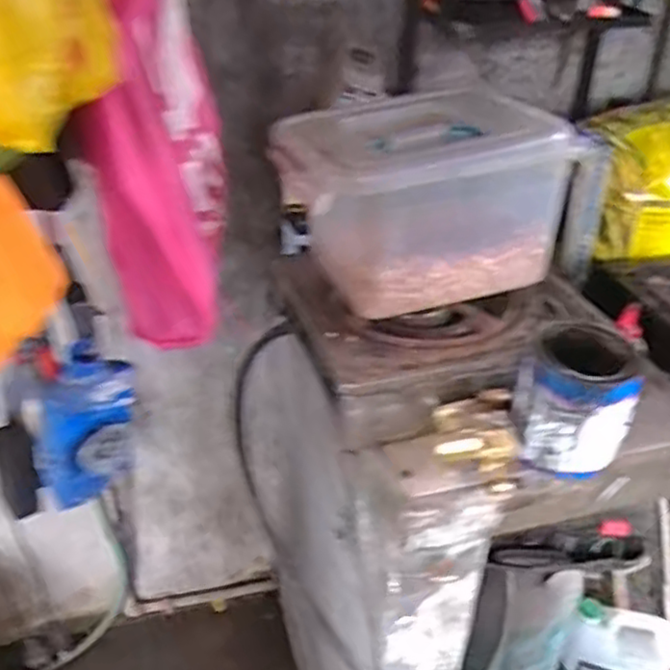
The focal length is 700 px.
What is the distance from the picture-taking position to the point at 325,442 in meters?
1.387

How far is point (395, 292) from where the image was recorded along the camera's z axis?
27.61 inches

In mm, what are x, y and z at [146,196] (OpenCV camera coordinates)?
(-150, -110, 557)

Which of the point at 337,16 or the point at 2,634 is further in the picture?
the point at 2,634

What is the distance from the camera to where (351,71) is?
1.042 m

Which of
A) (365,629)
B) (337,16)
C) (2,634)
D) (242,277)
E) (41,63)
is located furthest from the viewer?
(2,634)

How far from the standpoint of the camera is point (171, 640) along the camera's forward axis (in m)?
1.456

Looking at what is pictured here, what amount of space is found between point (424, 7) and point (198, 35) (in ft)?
1.047

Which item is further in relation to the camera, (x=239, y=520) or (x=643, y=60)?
(x=239, y=520)

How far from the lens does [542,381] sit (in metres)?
0.664

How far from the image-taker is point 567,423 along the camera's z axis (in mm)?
661

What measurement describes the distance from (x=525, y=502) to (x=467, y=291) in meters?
0.226

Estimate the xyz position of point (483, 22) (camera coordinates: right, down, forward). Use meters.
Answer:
(0.199, -0.417, 0.930)

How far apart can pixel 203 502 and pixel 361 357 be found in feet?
2.631

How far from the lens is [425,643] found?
852mm

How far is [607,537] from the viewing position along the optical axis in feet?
3.265

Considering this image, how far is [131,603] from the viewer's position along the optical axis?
57.48 inches

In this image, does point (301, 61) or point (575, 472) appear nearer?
point (575, 472)

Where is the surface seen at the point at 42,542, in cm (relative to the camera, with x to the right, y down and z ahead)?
(-55.4, 39.3, 132.0)

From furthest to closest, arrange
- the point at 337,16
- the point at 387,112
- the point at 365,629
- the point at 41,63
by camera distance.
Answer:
the point at 337,16 > the point at 365,629 > the point at 387,112 > the point at 41,63

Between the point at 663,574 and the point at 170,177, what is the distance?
1398mm

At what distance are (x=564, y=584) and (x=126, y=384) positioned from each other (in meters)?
0.875

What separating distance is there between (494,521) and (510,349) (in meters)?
0.178
